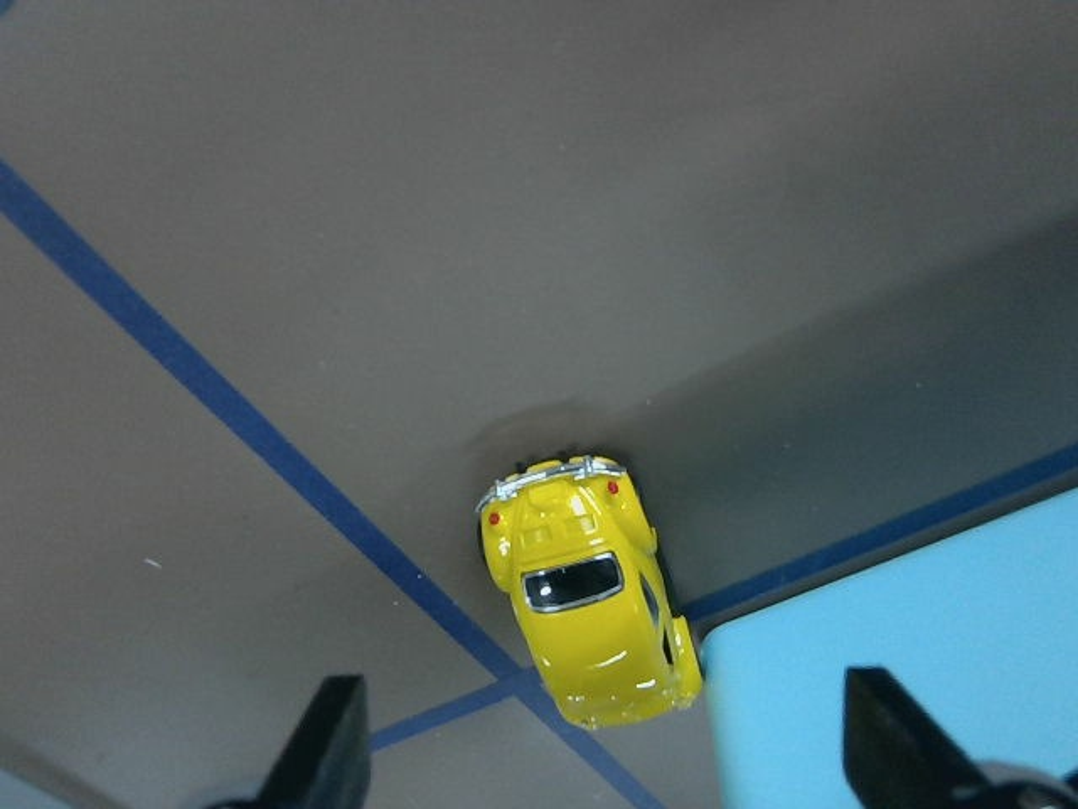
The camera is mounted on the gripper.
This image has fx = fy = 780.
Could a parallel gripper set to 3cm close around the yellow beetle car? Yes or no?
No

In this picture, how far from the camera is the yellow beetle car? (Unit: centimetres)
20.2cm

